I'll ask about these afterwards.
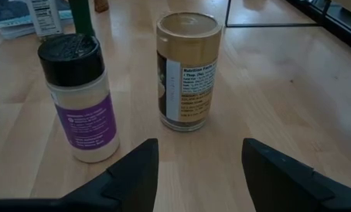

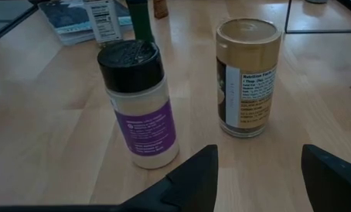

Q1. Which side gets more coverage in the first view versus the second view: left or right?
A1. right

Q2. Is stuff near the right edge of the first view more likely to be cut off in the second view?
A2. yes

